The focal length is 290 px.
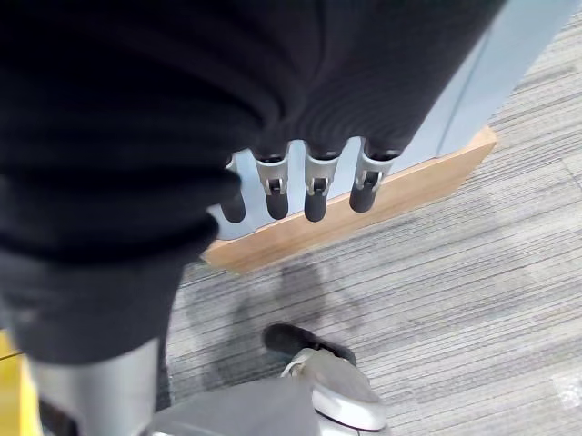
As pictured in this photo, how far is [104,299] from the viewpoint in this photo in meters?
0.060

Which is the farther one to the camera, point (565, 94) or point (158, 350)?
point (565, 94)

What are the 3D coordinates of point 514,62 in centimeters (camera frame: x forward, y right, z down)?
(26.2, 21.7, -15.6)

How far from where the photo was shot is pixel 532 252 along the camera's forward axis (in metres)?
0.516

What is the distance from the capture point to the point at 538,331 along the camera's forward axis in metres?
0.484

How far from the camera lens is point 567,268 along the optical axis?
49.6cm

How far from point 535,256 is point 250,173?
1.793 ft

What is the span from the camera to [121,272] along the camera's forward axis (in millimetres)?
60

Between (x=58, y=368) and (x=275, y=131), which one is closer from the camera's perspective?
(x=58, y=368)

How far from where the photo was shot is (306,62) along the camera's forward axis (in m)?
0.065

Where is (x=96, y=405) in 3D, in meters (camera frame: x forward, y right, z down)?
(0.071, -0.045, 0.043)

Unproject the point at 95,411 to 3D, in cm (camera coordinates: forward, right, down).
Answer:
(7.2, -4.6, 4.5)

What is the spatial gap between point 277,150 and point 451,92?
22.6 cm

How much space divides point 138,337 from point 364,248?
0.556m

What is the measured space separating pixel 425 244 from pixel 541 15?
1.337 ft

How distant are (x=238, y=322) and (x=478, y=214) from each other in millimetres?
520

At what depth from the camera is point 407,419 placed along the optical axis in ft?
1.622

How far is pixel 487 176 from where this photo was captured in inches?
22.26

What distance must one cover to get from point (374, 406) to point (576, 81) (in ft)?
2.463

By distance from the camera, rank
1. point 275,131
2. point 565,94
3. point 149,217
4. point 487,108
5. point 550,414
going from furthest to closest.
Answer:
1. point 565,94
2. point 550,414
3. point 487,108
4. point 275,131
5. point 149,217

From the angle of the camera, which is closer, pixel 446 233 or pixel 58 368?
pixel 58 368

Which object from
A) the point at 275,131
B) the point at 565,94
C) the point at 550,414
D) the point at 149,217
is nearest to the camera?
the point at 149,217

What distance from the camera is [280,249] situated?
560mm
